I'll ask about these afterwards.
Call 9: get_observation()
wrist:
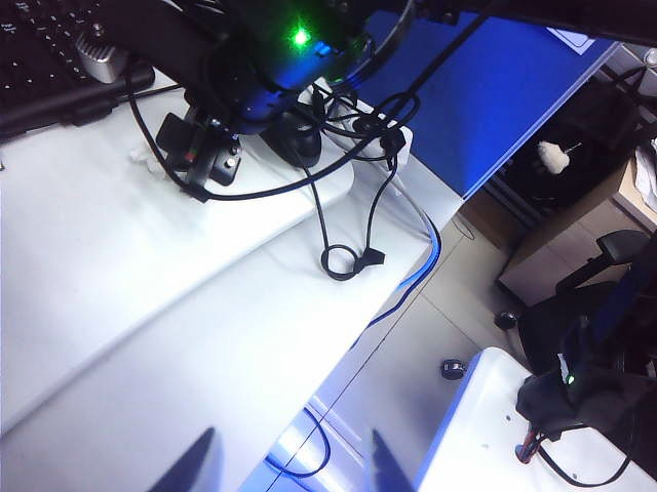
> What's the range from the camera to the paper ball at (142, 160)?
0.422 metres
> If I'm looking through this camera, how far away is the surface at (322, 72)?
0.279 metres
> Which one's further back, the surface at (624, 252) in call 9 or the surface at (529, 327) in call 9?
The surface at (529, 327) in call 9
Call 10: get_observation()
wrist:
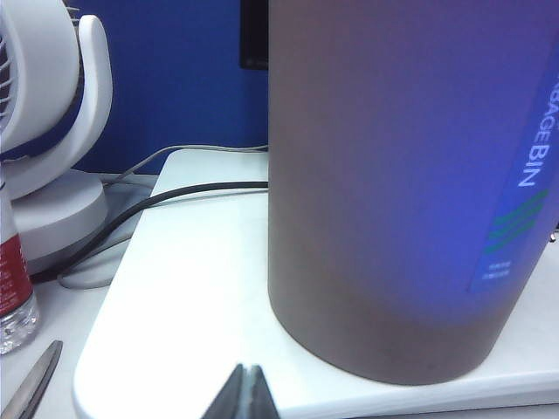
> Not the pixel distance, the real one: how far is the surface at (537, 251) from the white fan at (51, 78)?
0.373 metres
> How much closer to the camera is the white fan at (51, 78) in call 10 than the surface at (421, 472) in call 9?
0.119 metres
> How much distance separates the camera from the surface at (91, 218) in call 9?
0.369 metres
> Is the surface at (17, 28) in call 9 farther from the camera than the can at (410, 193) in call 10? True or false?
True
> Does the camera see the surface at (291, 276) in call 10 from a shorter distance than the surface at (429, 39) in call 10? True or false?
False
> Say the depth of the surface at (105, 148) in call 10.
0.592 metres
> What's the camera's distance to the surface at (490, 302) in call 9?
1.750 metres
